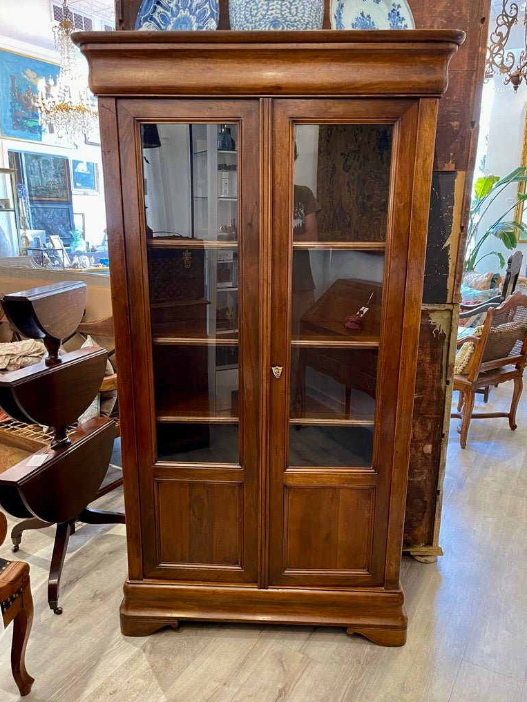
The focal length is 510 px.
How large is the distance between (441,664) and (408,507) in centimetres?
65

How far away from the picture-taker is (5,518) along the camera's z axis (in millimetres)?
1303

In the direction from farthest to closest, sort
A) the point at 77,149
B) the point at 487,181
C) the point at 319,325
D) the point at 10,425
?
1. the point at 77,149
2. the point at 487,181
3. the point at 10,425
4. the point at 319,325

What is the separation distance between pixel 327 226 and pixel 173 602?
4.74 ft

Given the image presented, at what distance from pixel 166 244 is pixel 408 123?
0.81m

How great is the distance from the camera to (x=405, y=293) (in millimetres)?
1596

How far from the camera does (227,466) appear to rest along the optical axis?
1.80 metres

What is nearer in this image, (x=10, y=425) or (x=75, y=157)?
(x=10, y=425)

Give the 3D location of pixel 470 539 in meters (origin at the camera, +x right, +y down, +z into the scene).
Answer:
(1.00, 0.91, 2.48)

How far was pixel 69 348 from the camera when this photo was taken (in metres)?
3.21

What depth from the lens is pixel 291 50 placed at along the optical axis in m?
1.41

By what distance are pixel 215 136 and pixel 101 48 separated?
0.38 metres

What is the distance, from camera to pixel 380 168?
1.55 meters

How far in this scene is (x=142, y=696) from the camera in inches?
64.4

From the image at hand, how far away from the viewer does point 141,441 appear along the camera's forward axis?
1.76 meters

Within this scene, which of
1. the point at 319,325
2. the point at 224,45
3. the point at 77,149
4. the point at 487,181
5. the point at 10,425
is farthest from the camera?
the point at 77,149

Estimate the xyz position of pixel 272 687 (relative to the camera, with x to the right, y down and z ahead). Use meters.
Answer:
(0.03, 1.10, 1.68)

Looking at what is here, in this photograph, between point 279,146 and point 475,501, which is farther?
point 475,501

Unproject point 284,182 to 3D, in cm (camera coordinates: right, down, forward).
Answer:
(6, -51, 154)

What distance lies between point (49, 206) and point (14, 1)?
7.55ft

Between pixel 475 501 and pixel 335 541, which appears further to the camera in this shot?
pixel 475 501

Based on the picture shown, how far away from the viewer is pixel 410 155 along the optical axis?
1502mm

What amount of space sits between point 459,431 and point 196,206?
2745 mm
